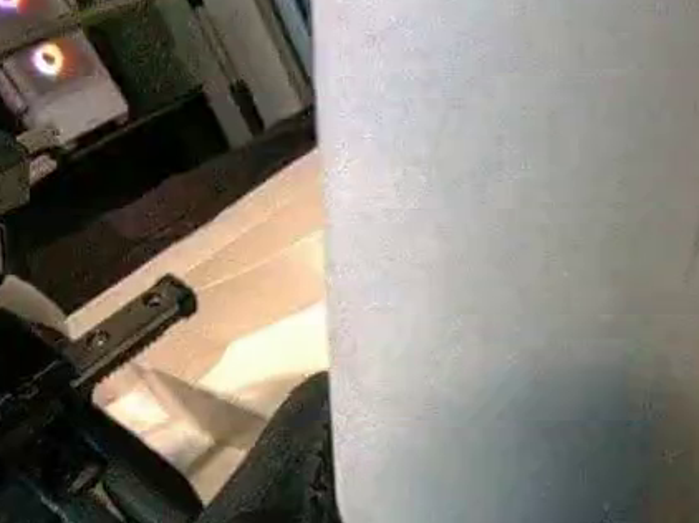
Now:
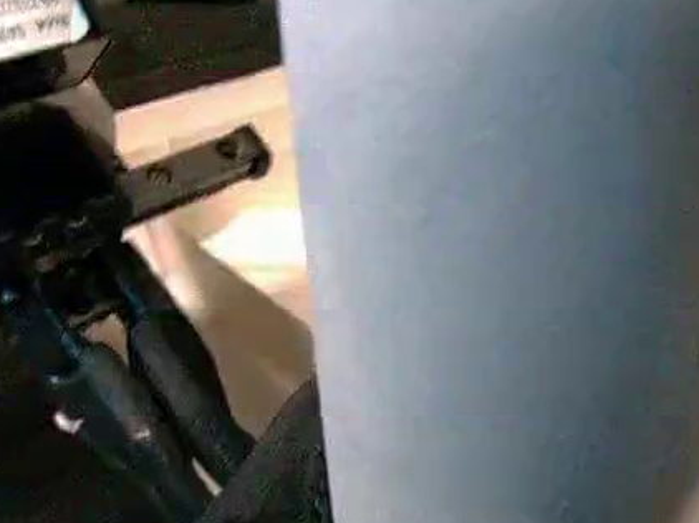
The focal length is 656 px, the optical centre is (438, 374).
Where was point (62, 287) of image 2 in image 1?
[29, 454]
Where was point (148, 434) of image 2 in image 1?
out of view
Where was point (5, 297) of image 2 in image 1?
out of view
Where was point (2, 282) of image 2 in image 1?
out of view
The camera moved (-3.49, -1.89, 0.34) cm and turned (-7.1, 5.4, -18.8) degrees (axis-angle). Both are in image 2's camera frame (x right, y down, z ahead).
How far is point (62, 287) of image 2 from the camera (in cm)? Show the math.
Match in image 1: (29, 454)
Lens distortion: small
Corrected for the turn = (29, 454) rotated by (7.1, -5.4, 18.8) degrees = (-55, 220)
Disparity in x = -55 − 62 = -117 px
Pixels from centre = -55 − 438 = -493 px
Depth = (focal length × move right − pixels from centre × move ahead) / disparity = (656 × (-3.49) − (-493) × 0.34) / (-117) = (-2289.44 − (-167.62)) / (-117) = -2121.82 / (-117) = 18.1 cm
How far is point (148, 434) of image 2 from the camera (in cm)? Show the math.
Match in image 1: out of view, so can't triangulate
Estimated depth ≈ 17.7 cm
